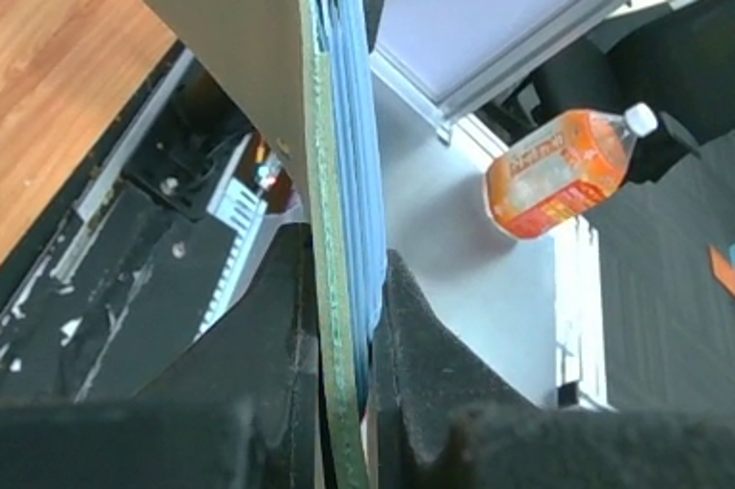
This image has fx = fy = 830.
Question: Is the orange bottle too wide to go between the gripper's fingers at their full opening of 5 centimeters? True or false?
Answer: True

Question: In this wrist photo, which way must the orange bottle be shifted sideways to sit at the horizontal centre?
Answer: left

